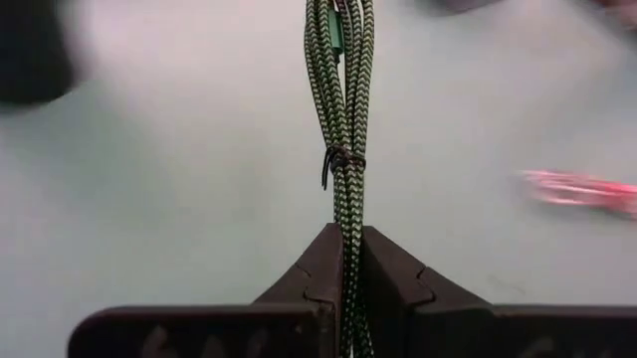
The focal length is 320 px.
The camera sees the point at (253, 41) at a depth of 317 mm.
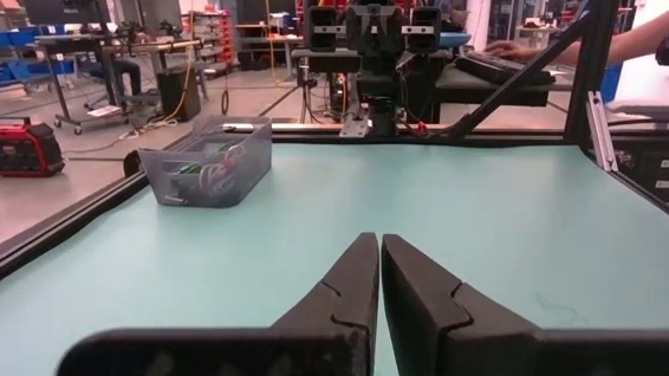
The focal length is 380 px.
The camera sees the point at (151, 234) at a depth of 510 mm.
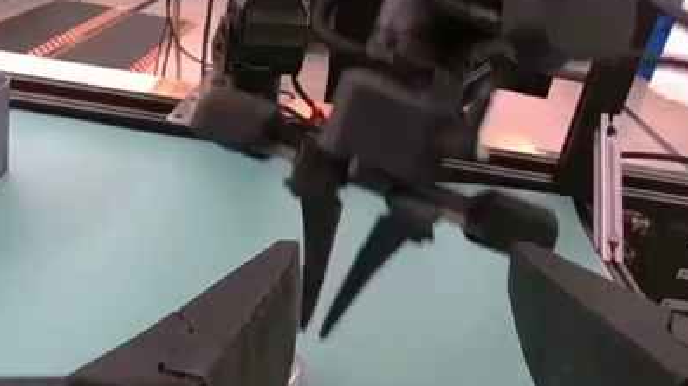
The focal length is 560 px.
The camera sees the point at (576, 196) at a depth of 655 mm.
